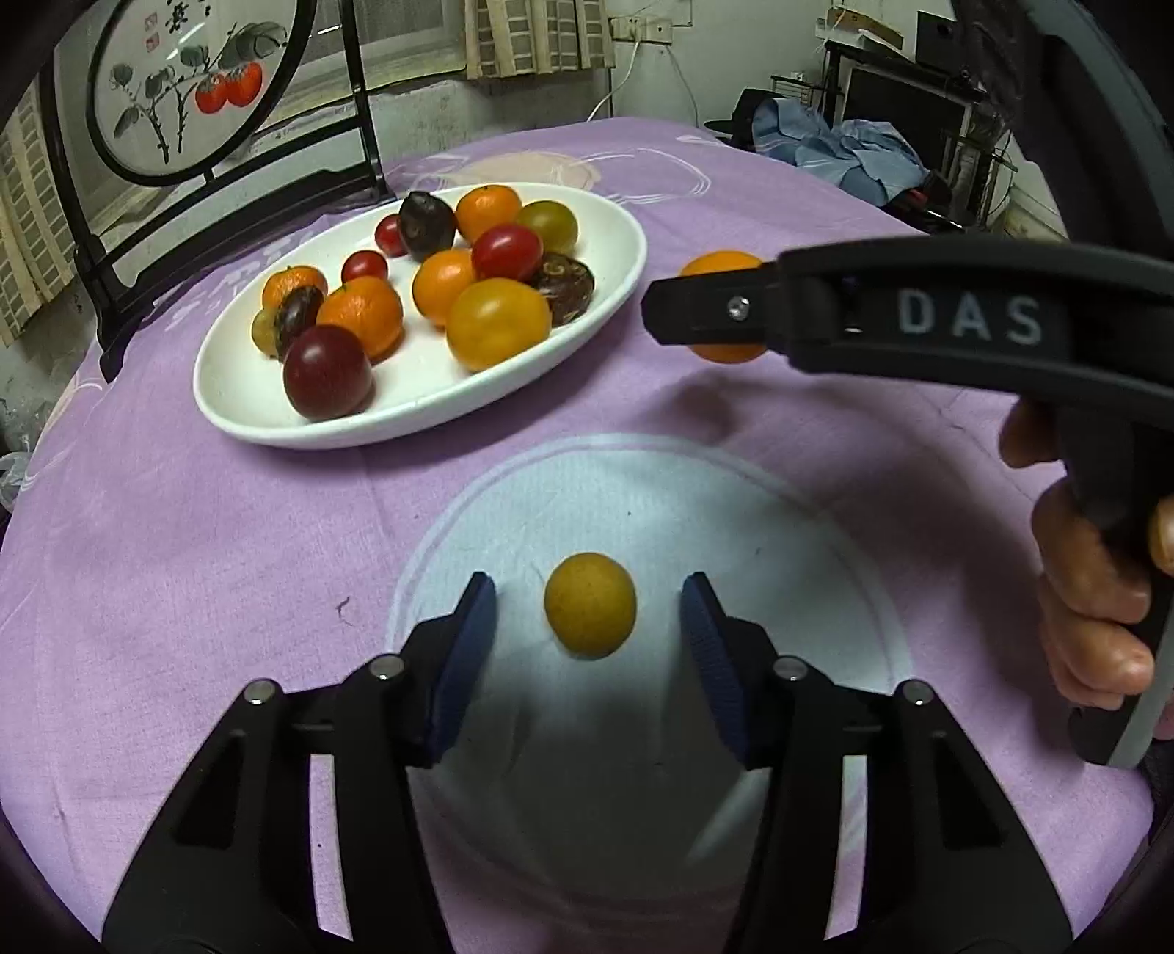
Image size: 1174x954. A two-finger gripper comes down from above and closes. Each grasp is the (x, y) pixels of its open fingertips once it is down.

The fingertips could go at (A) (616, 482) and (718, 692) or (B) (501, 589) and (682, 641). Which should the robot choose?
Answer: B

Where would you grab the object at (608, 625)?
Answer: [[508, 613], [674, 605]]

